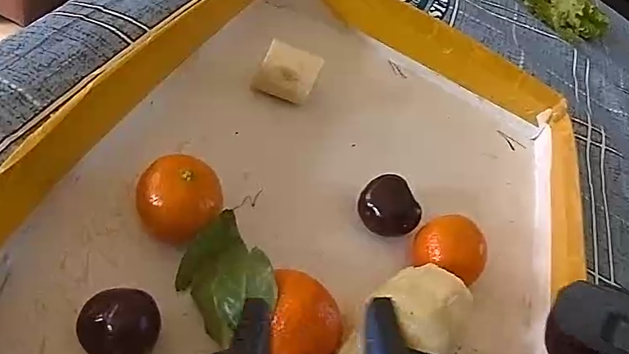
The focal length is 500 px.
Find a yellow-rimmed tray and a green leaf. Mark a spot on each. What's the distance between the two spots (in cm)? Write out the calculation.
Yellow-rimmed tray: at (414, 99), depth ≈ 32.1 cm
Green leaf: at (219, 235), depth ≈ 18.4 cm
Offset in the image plane ≈ 12.3 cm
Depth offset = 32.1 − 18.4 = 13.7 cm
Total distance = √(offset in the image plane² + depth offset²) = √(12.3² + 13.7²) = 18.4 cm
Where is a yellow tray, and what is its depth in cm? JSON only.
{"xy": [46, 157], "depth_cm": 16.7}
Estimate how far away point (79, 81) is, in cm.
22.8
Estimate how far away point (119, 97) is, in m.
0.207
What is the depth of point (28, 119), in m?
0.203
